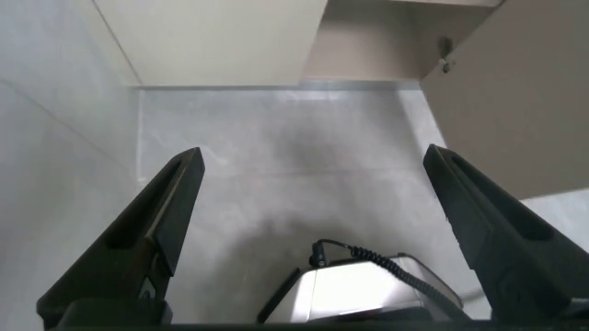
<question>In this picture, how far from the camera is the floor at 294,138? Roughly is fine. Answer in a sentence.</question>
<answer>Relative to the camera, the floor at 294,138 sits at a depth of 35 inches.</answer>
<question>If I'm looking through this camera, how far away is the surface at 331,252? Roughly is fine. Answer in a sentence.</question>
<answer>The surface at 331,252 sits 24 inches from the camera.</answer>
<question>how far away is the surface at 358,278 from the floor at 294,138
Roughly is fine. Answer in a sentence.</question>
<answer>Taking depth into account, the floor at 294,138 and the surface at 358,278 are 18 inches apart.</answer>
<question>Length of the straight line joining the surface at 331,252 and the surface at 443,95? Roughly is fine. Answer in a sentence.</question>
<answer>distance from the surface at 331,252 to the surface at 443,95 is roughly 21 inches</answer>
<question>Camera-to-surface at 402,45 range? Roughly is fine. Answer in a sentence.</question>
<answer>The distance from the camera to the surface at 402,45 comes out to 35 inches.</answer>
